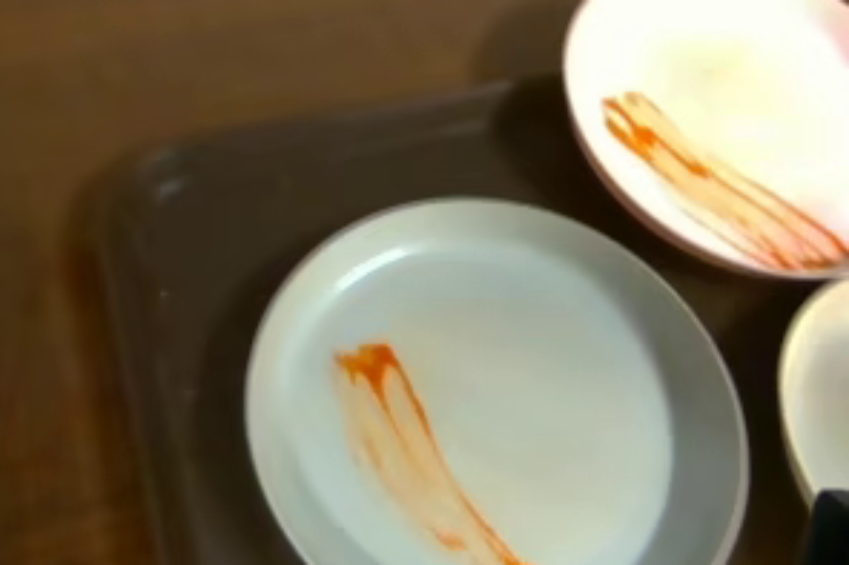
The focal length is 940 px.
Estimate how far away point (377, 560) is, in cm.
33.4
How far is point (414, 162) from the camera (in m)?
0.447
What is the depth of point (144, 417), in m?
0.361
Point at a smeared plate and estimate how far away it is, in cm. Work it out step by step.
Position in the image: (557, 357)
Edge pixels: (250, 435), (744, 435)
Size in pixels = 744 - 250 = 494 px
Actual size ≈ 18.7 cm
Distance = focal length * actual size / size in pixels = 940 * 18.7 / 494 = 35.6 cm
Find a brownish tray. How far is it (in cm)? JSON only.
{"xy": [213, 216], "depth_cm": 42.0}
